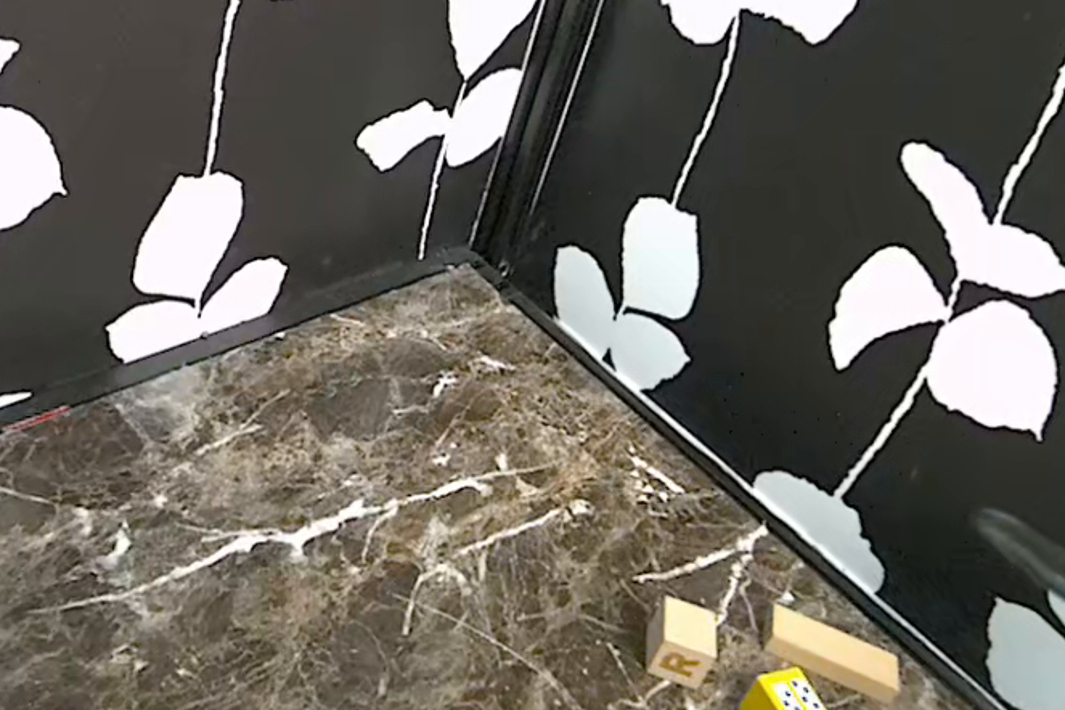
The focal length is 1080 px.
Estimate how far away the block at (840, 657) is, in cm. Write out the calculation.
Physical span ≈ 7.8 cm
Edge pixels: (769, 630), (900, 680)
Span in the image = √((900 − 769)² + (680 − 630)²) = 140 px
Depth = focal length × physical span ÷ span in the image = 1080 × 7.8 ÷ 140 = 60.2 cm
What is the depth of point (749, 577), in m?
0.684
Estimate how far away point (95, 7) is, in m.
0.567
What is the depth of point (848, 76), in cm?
69.4
